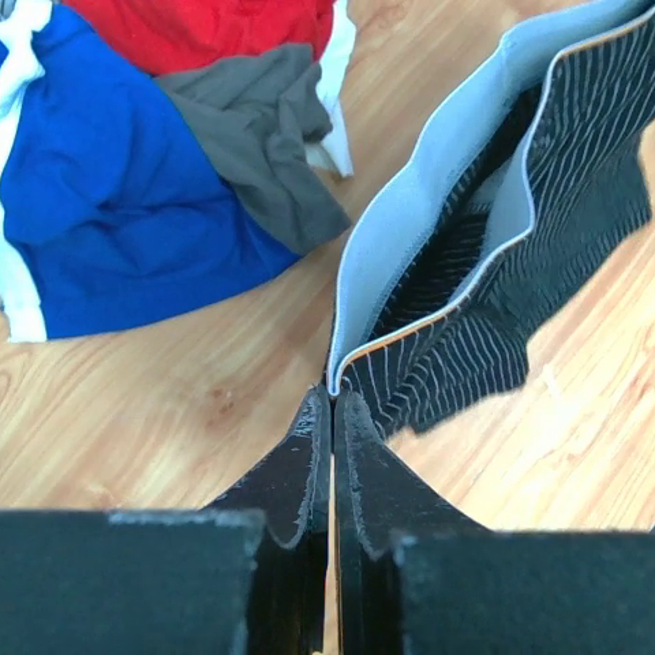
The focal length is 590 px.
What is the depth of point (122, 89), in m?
0.308
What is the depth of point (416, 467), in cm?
37.6
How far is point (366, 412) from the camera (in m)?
0.125
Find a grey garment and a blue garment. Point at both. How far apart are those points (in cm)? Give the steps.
Grey garment: at (250, 108), depth ≈ 33.9 cm
Blue garment: at (138, 239), depth ≈ 34.1 cm
Difference in the image plane ≈ 10.0 cm
Depth difference = 34.1 - 33.9 = 0.2 cm
Total distance = sqrt(difference in the image plane^2 + depth difference^2) = sqrt(10.0^2 + 0.2^2) = 10.0 cm
